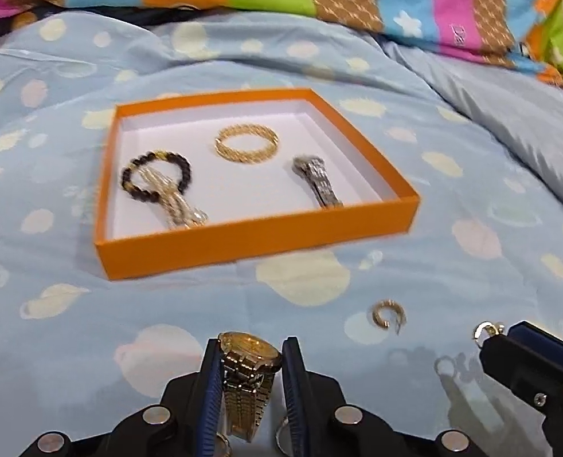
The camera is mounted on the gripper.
Depth of the silver watch seen at x=317, y=181 from the viewer? Roughly 26.7 centimeters
Depth of the gold watch seen at x=249, y=378 from the viewer? Roughly 11.0 centimeters
Depth of the point at x=319, y=129 from the viewer? Roughly 35.4 centimeters
Depth of the orange tray seen at x=251, y=235 from the viewer? Roughly 19.7 centimeters
Depth of the point at x=333, y=7 from the viewer? Roughly 53.3 centimeters
Depth of the point at x=290, y=193 from the viewer? Roughly 26.7 centimeters
For this image, is the camera closer to the point at x=491, y=20 or not, when compared with the point at x=46, y=353? True or false? False
